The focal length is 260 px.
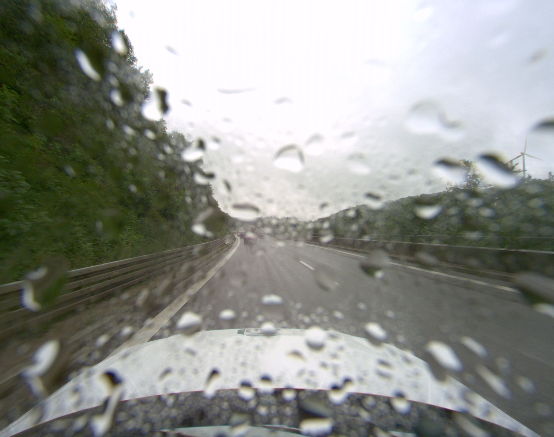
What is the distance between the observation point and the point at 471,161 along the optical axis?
22.8 meters

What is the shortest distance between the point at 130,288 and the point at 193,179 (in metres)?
41.9

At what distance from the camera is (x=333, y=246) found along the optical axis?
2446cm

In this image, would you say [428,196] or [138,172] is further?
[428,196]

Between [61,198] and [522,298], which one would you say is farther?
[61,198]

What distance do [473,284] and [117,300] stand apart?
29.5 feet

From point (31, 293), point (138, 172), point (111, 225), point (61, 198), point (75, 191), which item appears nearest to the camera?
point (31, 293)

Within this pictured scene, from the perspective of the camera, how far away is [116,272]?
210 inches

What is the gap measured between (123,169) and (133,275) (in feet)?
31.8

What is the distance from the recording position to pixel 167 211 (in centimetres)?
1763

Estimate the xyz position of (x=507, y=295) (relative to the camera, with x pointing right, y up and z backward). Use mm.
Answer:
(5141, -1748, -6315)

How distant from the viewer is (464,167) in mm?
22006

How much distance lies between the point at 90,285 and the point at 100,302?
0.39 meters

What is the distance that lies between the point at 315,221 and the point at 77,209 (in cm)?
6153

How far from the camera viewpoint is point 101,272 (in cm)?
476

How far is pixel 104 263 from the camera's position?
5632 mm

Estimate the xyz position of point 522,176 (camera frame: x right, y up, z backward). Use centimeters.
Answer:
(1702, 283, -2009)

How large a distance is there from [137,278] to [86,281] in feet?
6.56

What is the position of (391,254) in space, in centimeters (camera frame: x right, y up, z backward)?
(639, -207, -1548)

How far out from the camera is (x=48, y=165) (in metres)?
9.75

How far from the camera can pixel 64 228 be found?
7666 millimetres

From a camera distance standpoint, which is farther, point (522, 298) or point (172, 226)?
point (172, 226)

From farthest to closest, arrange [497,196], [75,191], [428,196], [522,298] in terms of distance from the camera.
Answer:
1. [428,196]
2. [497,196]
3. [75,191]
4. [522,298]
